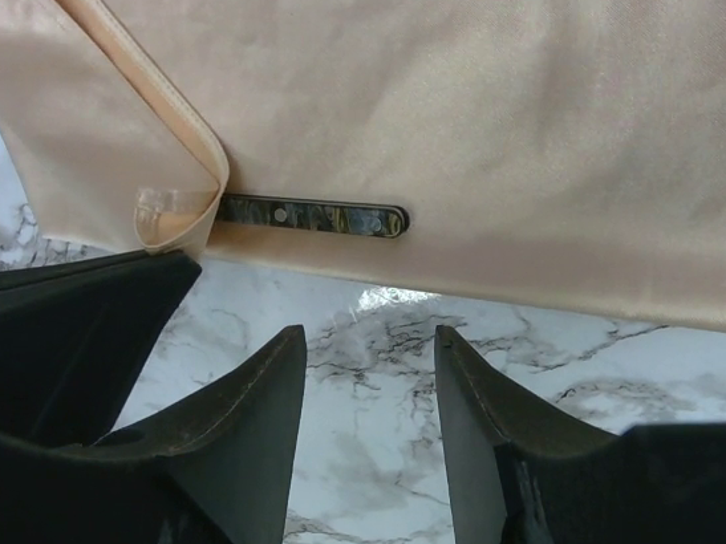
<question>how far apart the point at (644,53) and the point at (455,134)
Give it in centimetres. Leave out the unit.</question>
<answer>6.5</answer>
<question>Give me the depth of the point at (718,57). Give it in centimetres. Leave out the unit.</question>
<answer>14.4</answer>
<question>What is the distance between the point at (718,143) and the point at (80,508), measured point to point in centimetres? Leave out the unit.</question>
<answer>18.1</answer>
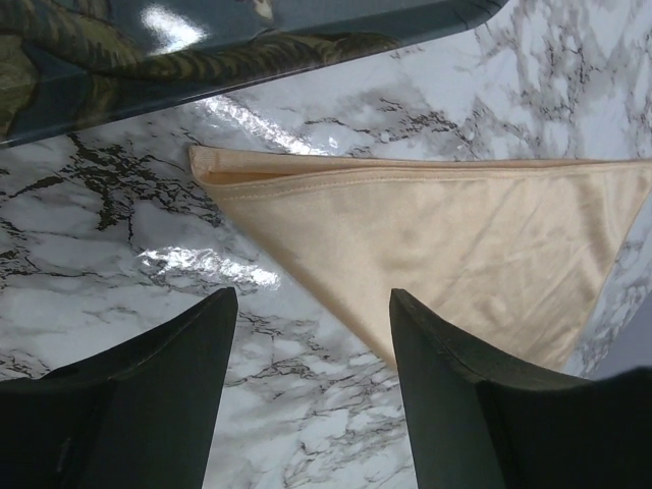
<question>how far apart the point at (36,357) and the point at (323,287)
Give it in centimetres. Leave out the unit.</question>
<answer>13.1</answer>
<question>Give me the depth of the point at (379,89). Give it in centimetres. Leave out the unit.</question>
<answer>18.4</answer>
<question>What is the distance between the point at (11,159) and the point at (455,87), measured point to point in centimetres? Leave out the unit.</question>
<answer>19.6</answer>
